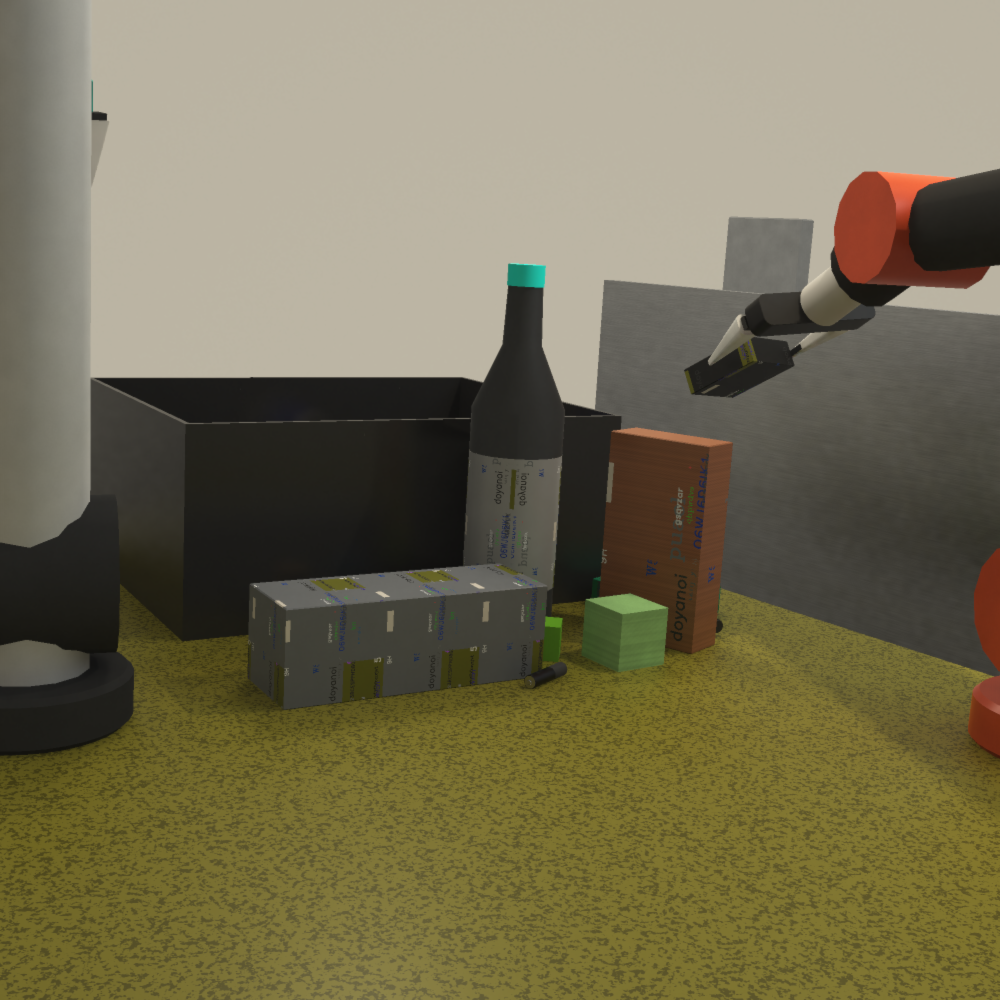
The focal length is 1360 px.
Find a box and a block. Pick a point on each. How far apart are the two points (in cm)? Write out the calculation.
Box: at (393, 633), depth ≈ 95.0 cm
Block: at (624, 632), depth ≈ 103.9 cm
Offset across the image ≈ 16.9 cm
Depth offset = 103.9 - 95.0 = 8.9 cm
Total distance = sqrt(offset across the image^2 + depth offset^2) = sqrt(16.9^2 + 8.9^2) = 19.1 cm
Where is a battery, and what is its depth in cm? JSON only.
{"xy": [545, 675], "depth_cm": 100.0}
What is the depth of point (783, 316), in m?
1.223
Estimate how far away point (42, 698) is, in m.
0.816
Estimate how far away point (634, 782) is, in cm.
83.2
